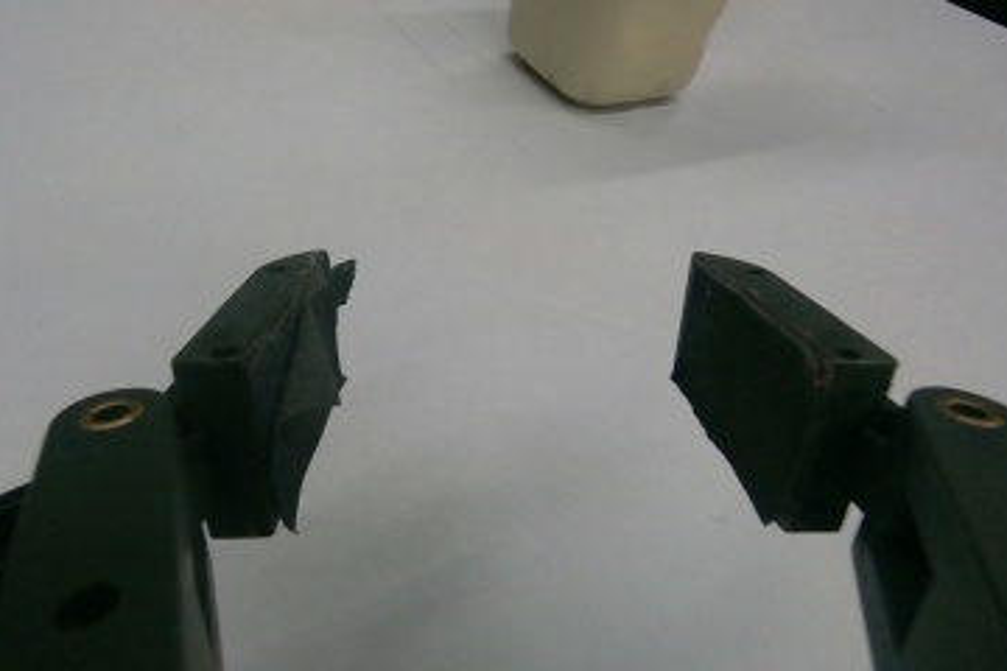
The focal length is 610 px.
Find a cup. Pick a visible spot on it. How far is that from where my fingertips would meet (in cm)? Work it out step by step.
Where the fingertips would meet: at (505, 309), depth ≈ 10.8 cm
Cup: at (613, 48), depth ≈ 26.8 cm
Ahead = object depth - fingertip depth = 26.8 - 10.8 = 16.0 cm
Right of the fingertips ≈ 5.5 cm
Down from the fingertips ≈ -12.3 cm
Distance = sqrt(ahead^2 + right^2 + down^2) = sqrt(16.0^2 + 5.5^2 + (-12.3)^2) = 20.9 cm
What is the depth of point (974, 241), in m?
0.268
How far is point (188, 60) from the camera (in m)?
0.273
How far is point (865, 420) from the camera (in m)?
0.077
